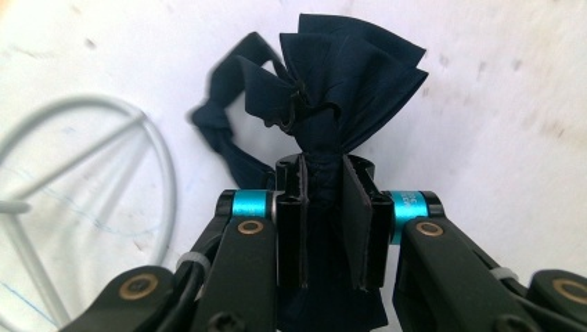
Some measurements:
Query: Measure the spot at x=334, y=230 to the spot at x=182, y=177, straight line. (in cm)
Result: Approx. 9.8cm.
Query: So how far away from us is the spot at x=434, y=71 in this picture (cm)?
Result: Approx. 14.2cm.
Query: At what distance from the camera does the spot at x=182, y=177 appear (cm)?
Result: Approx. 15.8cm.
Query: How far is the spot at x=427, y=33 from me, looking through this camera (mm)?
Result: Approx. 147mm.
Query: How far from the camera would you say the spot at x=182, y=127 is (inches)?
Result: Approx. 6.5in.
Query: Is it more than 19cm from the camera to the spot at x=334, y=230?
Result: No.
